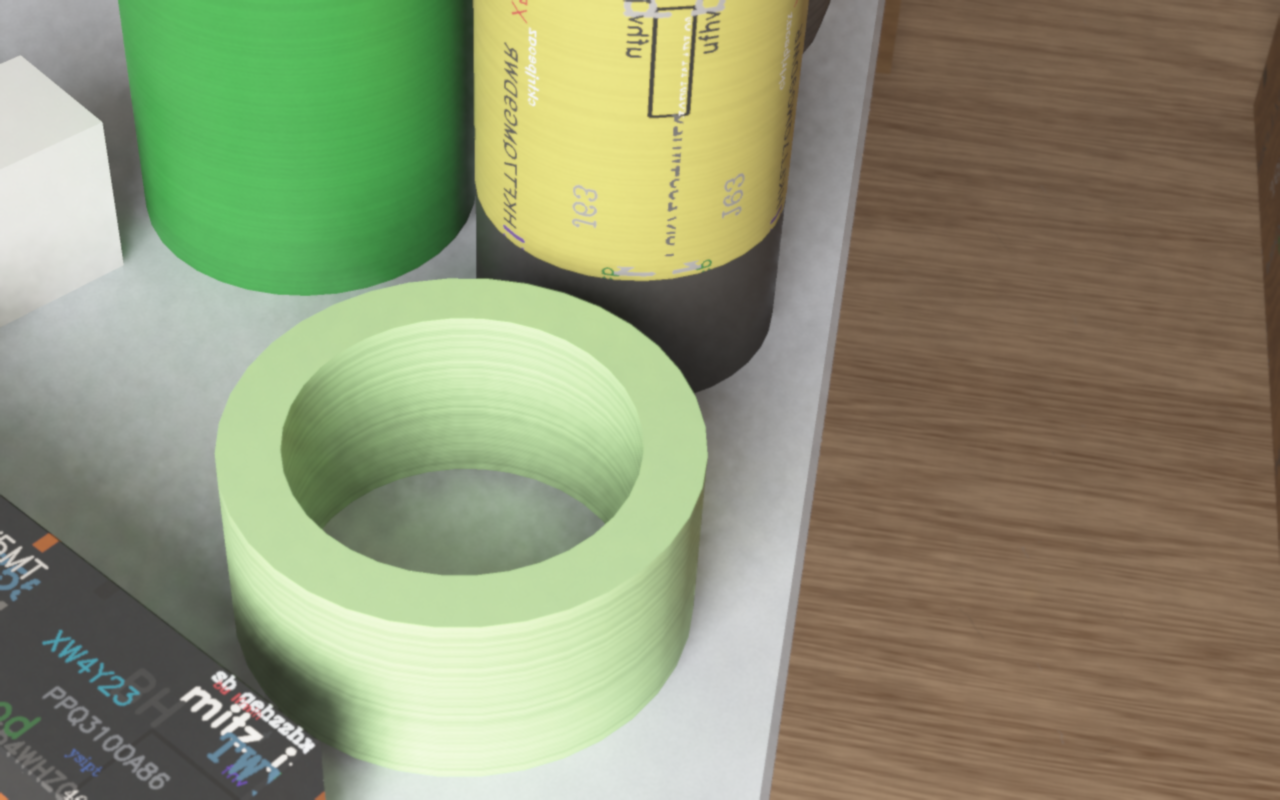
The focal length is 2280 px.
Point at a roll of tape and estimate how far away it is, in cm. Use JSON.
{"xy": [462, 636], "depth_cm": 44.4}
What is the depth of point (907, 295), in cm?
151.0
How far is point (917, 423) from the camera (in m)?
1.423
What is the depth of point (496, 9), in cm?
49.8
